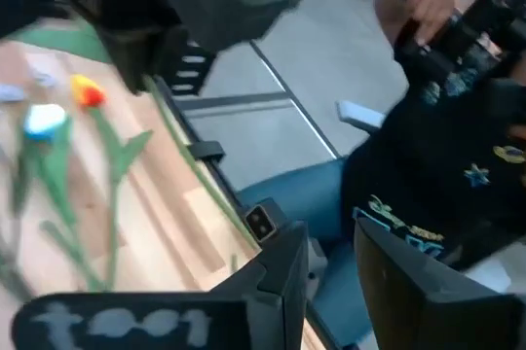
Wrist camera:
The orange tulip: lateral and vertical shift needed to align the TCP (inches)? Answer: left 11.9 inches and up 0.9 inches
Is the orange tulip still farther away than 20 inches along the line the tool tip is pointing? Reply YES or NO. Answer: NO
